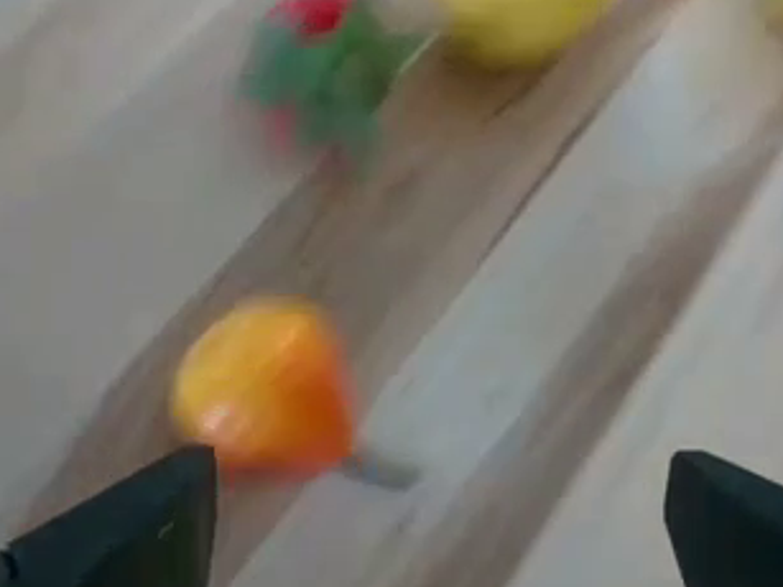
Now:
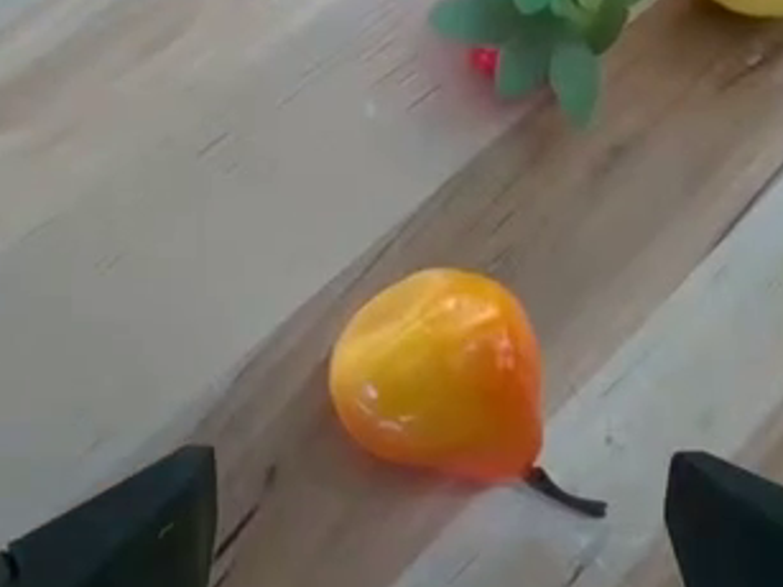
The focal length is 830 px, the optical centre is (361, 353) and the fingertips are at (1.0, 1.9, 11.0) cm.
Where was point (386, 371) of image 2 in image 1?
[220, 392]
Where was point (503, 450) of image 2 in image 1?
[322, 444]
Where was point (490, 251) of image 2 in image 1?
[307, 274]
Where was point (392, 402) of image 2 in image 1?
[226, 418]
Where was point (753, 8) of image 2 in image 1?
[499, 59]
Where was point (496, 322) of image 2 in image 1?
[303, 344]
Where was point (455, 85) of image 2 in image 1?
[261, 141]
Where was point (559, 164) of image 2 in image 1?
[357, 198]
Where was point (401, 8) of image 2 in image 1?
[207, 79]
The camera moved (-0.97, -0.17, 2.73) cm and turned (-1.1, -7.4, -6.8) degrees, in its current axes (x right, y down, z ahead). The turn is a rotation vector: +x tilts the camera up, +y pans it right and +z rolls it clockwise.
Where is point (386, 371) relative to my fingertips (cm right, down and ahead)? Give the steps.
In image 1: (220, 392)
Lens distortion: small
Corrected for the turn = (220, 392) rotated by (1.1, 7.4, 6.8) degrees = (326, 365)
Shift in x = 326 - 386 = -60 px
Pixels from centre = 326 - 361 = -35 px
Depth = (focal length · move right - pixels from centre · move ahead) / shift = (830 · (-0.97) - (-35) · 2.73) / (-60) = (-805.1 - (-95.55)) / (-60) = -709.55 / (-60) = 11.8 cm
Right of the camera = (x - centre x) · depth / focal length = (386 - 361) · 11.8 / 830 = 0.4 cm
Down from the camera = (y - centre y) · depth / focal length = (371 - 353) · 11.8 / 830 = 0.3 cm
From the fingertips = (right, down, depth) - fingertips = (0.4, 0.3, 11.8) - (1.0, 1.9, 11.0) = (-0.6, -1.6, 0.8) cm
Would closing now pinch that exact spot? maybe
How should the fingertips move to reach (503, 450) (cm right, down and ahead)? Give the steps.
In image 1: (322, 444)
Lens distortion: small
Corrected for the turn = (322, 444) rotated by (1.1, 7.4, 6.8) degrees = (420, 429)
Shift in x = 420 - 503 = -83 px
Pixels from centre = 420 - 361 = 59 px
Depth = (focal length · move right - pixels from centre · move ahead) / shift = (830 · (-0.97) - 59 · 2.73) / (-83) = (-805.1 - 161.07) / (-83) = -966.17 / (-83) = 11.6 cm
Right of the camera = (x - centre x) · depth / focal length = (503 - 361) · 11.6 / 830 = 2.0 cm
Down from the camera = (y - centre y) · depth / focal length = (450 - 353) · 11.6 / 830 = 1.4 cm
From the fingertips = (right, down, depth) - fingertips = (2.0, 1.4, 11.6) - (1.0, 1.9, 11.0) = (1.0, -0.5, 0.6) cm
Would closing now pinch that exact spot? maybe
